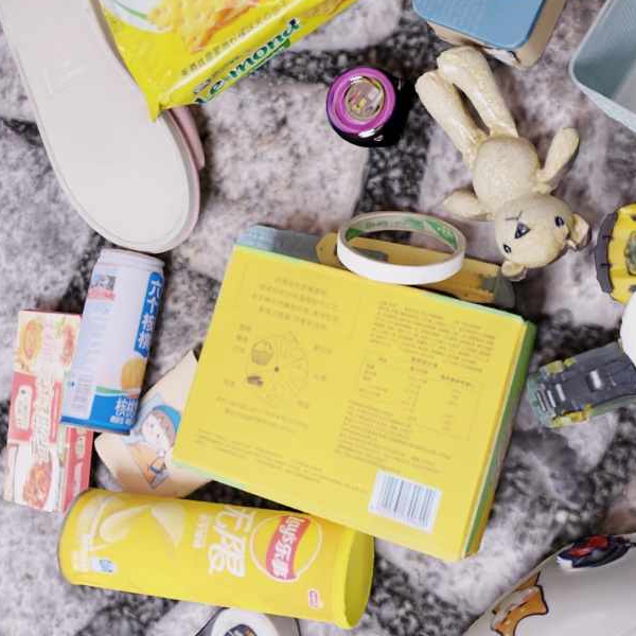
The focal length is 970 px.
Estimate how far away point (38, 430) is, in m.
0.754
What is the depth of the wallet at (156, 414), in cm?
73.6
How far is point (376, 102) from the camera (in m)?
0.668
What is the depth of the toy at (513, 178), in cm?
63.7
